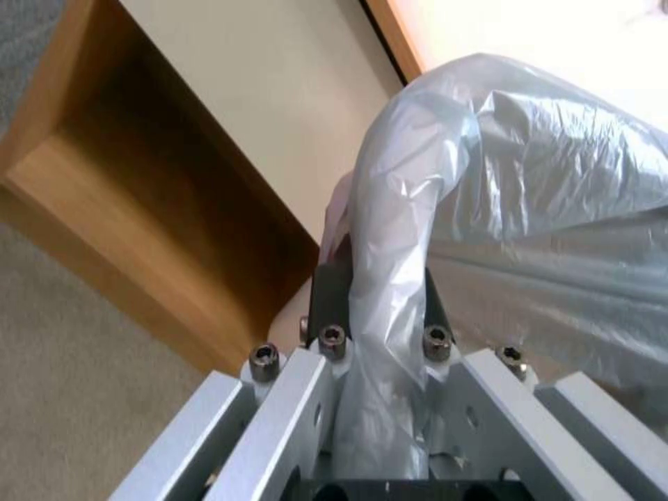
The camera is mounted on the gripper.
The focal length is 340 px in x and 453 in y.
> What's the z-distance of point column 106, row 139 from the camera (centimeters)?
roughly 45.7 cm
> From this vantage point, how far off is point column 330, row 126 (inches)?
roughly 12.0 in
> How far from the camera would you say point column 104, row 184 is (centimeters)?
roughly 43.0 cm
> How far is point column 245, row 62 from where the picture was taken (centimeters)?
roughly 28.2 cm
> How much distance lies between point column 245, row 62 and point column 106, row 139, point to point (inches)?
roughly 11.5 in
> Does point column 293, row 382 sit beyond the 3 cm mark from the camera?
yep
